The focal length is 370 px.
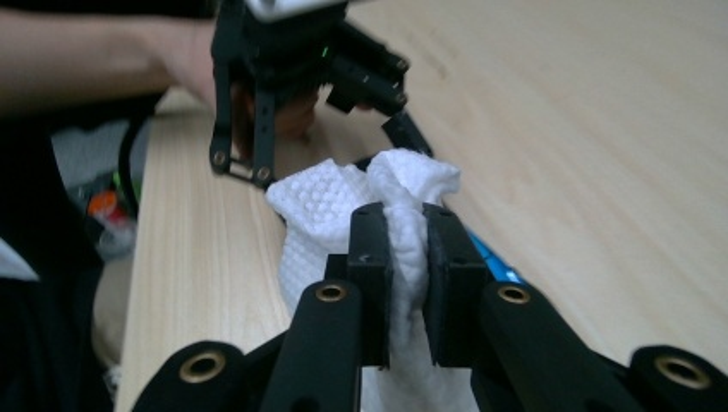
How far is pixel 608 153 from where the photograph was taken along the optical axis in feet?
0.81

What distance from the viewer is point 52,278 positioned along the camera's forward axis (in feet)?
1.08

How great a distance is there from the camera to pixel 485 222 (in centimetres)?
22.2

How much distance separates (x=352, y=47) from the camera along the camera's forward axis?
0.21 metres

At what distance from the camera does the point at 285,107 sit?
0.22 m

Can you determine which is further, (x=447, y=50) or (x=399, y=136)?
(x=447, y=50)

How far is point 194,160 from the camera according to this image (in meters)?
0.29

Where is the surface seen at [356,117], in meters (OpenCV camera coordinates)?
(-0.006, -0.071, 0.301)

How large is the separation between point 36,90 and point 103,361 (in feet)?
0.68

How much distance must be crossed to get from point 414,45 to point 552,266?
25.7cm

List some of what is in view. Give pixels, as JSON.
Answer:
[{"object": "white textured wipe", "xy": [344, 213]}, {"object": "blue car", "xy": [497, 260]}]

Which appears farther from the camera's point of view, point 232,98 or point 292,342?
point 232,98

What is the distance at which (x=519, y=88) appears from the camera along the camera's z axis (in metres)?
0.30

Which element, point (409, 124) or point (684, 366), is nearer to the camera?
point (684, 366)

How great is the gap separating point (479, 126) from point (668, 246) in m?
0.14

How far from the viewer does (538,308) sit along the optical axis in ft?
0.20

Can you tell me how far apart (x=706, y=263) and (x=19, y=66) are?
17.46 inches

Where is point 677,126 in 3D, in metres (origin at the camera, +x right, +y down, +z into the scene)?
(0.216, -0.055, 0.255)
